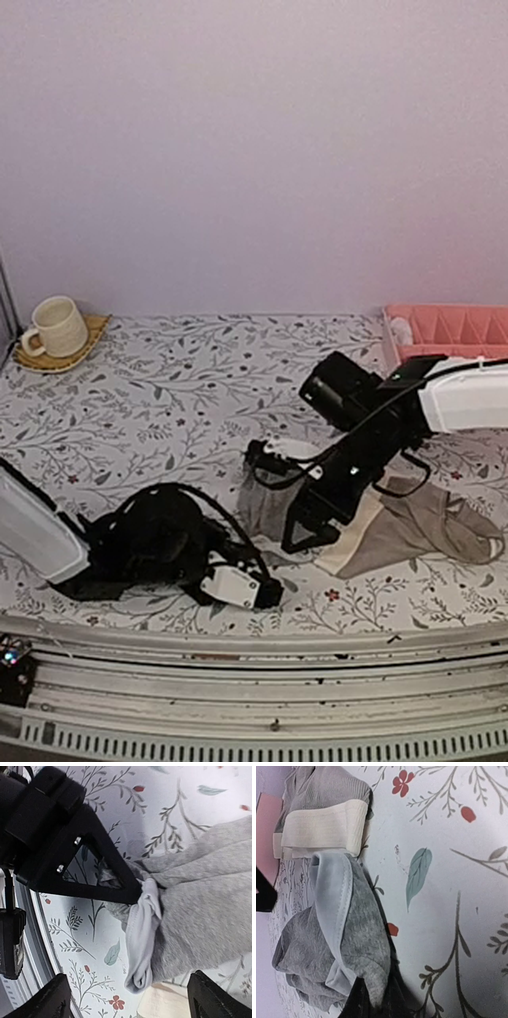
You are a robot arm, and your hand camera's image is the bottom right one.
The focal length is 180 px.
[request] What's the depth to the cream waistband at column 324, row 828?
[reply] ~5.4 inches.
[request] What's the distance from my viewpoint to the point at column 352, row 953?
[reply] ~3.2 inches.
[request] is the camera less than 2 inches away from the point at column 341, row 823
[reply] Nope.
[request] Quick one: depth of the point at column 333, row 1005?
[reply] ~6.1 inches.
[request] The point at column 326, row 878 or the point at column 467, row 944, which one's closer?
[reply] The point at column 467, row 944.
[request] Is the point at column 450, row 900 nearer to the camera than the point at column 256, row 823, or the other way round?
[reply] The point at column 450, row 900.
